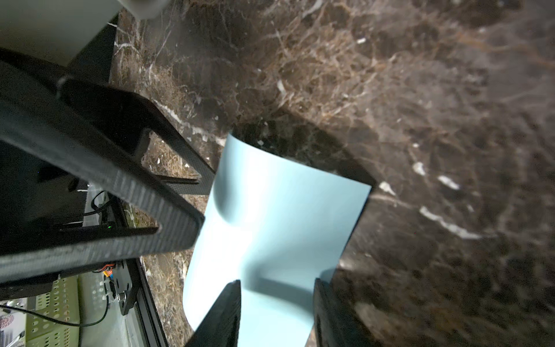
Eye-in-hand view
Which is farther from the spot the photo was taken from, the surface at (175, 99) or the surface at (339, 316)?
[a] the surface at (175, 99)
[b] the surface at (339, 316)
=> a
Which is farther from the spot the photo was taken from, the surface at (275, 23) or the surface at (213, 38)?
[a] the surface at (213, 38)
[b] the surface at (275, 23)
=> a
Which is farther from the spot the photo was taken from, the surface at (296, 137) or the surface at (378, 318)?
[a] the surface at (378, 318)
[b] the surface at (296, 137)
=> b
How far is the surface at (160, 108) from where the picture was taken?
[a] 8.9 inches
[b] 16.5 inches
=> a
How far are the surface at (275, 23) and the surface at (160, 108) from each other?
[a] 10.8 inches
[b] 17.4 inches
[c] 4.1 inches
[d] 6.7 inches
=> d
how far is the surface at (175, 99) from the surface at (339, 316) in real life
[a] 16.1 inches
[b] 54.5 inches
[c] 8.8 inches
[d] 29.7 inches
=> c
